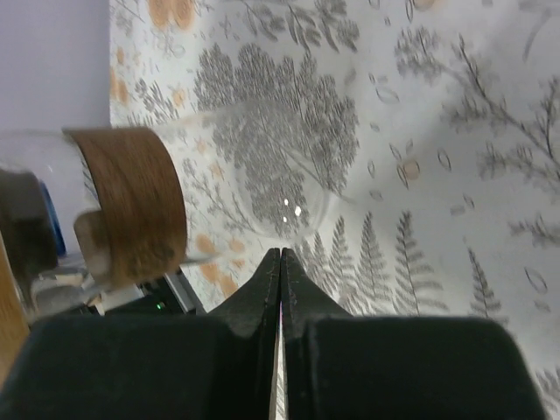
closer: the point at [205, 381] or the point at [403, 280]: the point at [205, 381]
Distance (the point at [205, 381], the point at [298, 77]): 16.9 cm
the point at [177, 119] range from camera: 29.2 cm
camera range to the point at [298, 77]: 17.6 cm
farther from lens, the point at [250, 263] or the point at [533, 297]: the point at [250, 263]
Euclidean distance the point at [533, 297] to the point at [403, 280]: 5.0 cm
